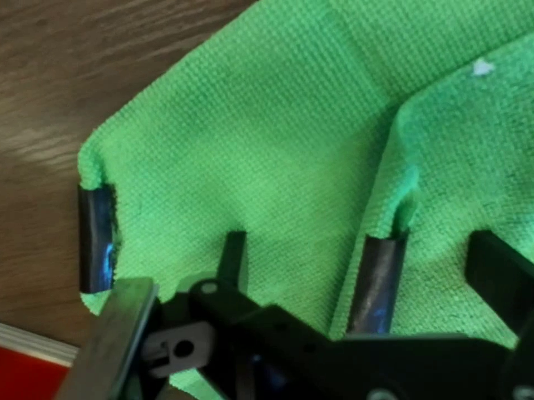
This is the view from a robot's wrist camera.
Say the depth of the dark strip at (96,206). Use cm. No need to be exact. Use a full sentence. Seen from the camera, the dark strip at (96,206) lies at a depth of 15 cm.
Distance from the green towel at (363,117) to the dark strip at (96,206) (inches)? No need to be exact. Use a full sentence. Between the dark strip at (96,206) and the green towel at (363,117), the distance is 4 in.
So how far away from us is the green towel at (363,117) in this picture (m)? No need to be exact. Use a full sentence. The z-distance from the camera to the green towel at (363,117) is 0.14 m.
